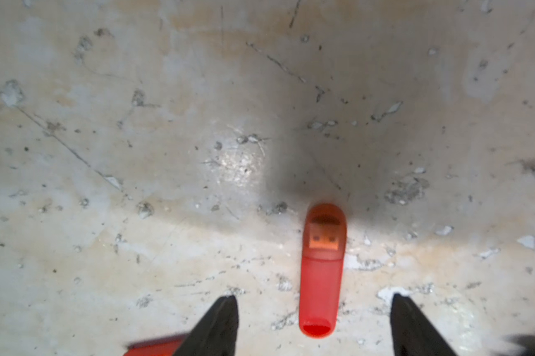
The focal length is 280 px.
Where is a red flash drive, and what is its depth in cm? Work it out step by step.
Location: (321, 254)
Endpoints: (301, 270), (342, 272)
Size in pixels = sqrt((342 - 301)^2 + (272 - 270)^2) = 41 px
Physical size ≈ 1.6 cm
Distance = focal length * physical size / size in pixels = 280 * 1.6 / 41 = 10.9 cm
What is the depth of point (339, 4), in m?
0.09
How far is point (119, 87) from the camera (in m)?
0.10
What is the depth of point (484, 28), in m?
0.09
